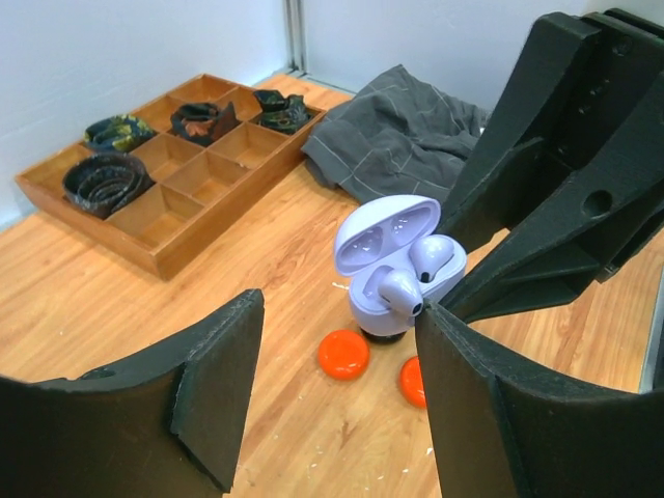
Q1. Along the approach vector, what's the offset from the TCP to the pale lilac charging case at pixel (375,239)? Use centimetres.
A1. 2.0

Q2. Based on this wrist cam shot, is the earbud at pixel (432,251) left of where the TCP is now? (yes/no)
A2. No.

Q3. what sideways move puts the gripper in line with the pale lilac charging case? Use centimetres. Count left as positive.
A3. -1.4

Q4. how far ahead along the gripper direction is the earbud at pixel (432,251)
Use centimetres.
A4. 1.4

